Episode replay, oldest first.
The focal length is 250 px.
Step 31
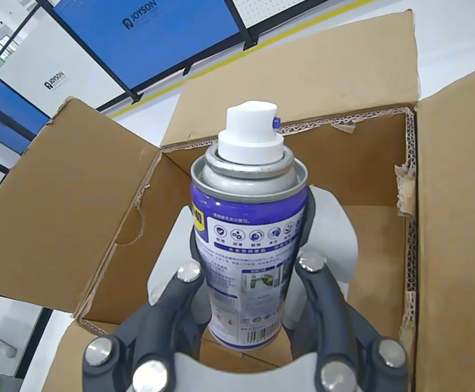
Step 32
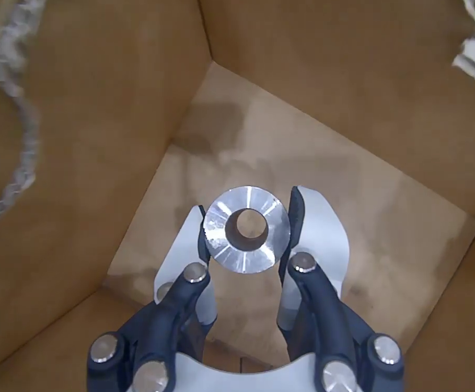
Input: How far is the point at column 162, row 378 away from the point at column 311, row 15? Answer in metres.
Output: 0.15m
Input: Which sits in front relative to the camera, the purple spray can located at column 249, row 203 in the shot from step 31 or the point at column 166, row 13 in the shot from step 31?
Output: The purple spray can located at column 249, row 203 in the shot from step 31
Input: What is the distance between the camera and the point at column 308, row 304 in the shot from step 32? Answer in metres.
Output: 0.08m
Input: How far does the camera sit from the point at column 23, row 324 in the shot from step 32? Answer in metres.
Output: 0.15m
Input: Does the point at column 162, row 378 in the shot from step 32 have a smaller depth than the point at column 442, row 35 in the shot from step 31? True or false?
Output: True
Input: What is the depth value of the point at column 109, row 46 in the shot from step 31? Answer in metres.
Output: 2.38m
